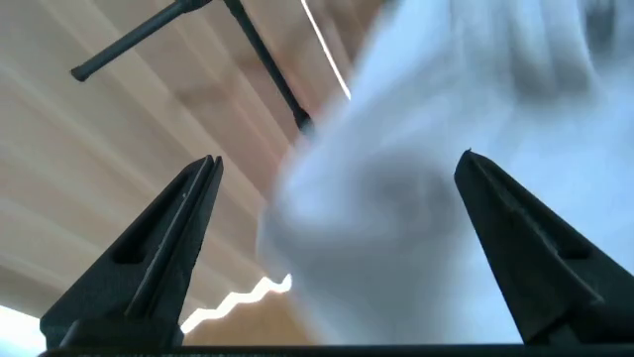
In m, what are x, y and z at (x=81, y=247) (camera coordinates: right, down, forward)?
(-0.756, 0.228, 1.040)

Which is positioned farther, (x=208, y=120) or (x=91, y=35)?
(x=208, y=120)

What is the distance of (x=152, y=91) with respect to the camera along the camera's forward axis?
2.558ft

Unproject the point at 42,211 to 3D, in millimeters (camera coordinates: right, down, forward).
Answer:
(-789, 100, 927)

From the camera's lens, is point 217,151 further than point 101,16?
Yes

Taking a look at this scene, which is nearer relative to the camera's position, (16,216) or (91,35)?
(91,35)

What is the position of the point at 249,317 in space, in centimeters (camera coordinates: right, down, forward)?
(-27.2, 59.8, 136.3)

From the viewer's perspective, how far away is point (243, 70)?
0.800 m

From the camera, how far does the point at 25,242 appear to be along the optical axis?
0.987 meters

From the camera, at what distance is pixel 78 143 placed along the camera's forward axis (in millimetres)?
821

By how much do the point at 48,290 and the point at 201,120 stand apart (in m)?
0.911

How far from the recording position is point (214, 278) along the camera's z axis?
4.234 ft

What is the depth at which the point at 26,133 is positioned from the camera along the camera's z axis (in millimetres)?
778

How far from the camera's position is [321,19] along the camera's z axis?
29.34 inches

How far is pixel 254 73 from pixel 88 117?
419mm

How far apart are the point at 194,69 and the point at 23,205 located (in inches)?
25.49

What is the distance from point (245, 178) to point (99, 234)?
1.658 feet

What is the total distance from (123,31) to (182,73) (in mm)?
143

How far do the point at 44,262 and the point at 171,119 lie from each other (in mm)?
716

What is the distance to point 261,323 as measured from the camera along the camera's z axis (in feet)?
4.328

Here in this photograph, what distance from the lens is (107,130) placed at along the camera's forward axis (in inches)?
32.04
